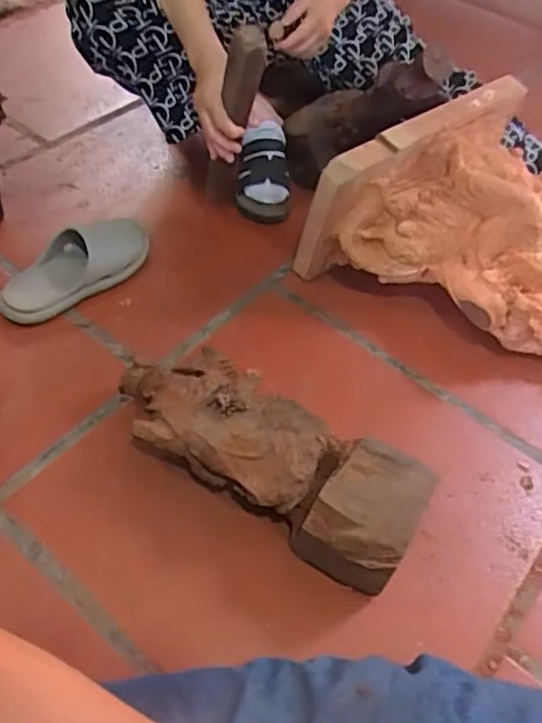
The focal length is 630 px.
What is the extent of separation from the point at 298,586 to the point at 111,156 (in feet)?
2.691

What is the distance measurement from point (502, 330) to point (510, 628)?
0.385 meters

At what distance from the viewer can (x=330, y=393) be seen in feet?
2.836

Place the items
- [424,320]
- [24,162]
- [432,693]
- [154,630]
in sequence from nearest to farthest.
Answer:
[432,693] < [154,630] < [424,320] < [24,162]

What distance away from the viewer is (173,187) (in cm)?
106.3

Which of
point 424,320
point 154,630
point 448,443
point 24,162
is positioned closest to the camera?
point 154,630

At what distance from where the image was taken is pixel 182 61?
0.897m

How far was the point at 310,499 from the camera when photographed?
70.0 centimetres

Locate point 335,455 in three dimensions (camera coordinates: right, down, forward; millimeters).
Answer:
(72, 104, 709)

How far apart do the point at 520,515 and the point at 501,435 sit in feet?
0.378

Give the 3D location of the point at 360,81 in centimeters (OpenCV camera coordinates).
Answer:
(15.9, -50.1, 112.8)

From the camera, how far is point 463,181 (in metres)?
0.896

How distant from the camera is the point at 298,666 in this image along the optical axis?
17.37 inches

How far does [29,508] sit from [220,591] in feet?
0.769

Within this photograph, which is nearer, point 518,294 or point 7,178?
point 518,294

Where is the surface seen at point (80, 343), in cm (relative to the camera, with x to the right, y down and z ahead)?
(-26.2, -2.4, 85.2)

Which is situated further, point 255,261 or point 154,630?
point 255,261

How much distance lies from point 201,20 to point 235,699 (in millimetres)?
906

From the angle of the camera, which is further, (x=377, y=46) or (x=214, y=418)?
(x=377, y=46)

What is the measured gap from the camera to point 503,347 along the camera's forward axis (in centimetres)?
91.8

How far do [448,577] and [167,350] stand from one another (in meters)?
0.467

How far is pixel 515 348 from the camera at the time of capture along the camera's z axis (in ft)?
2.975

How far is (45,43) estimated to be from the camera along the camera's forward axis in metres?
1.256
